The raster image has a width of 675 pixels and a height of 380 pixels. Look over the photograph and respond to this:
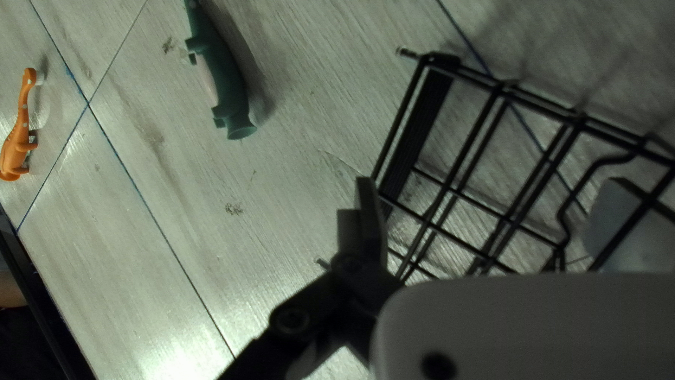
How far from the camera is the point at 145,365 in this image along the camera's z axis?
0.439 m

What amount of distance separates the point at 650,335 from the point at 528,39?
14.7 cm

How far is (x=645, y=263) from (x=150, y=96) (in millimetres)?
336

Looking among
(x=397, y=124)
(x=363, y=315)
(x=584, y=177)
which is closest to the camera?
(x=363, y=315)

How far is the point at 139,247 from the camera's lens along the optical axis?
1.260 ft

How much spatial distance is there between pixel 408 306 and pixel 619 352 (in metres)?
0.037

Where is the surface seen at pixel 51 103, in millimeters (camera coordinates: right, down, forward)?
(-296, -88, 399)

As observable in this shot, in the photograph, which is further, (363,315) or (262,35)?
(262,35)

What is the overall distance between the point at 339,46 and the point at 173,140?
0.172 metres

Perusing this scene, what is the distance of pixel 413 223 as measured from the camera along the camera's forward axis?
22.9 cm

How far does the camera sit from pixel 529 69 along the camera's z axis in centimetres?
18.0

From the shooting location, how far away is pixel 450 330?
73 millimetres

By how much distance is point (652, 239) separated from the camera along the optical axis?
12.2 centimetres

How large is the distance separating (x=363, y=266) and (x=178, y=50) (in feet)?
0.836

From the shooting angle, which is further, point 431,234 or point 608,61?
point 431,234

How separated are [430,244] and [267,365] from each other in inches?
6.14

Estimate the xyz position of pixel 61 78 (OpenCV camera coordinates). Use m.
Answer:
(-0.270, -0.108, 0.377)

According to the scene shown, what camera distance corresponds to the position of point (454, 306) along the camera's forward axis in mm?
77

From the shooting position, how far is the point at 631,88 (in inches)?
6.41

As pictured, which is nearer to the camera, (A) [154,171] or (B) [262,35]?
(B) [262,35]

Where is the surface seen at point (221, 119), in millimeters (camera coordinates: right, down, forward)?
(-75, -46, 256)

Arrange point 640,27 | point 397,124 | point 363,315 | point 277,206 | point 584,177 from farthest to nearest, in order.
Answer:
point 277,206, point 397,124, point 584,177, point 640,27, point 363,315

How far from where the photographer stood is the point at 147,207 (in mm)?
361
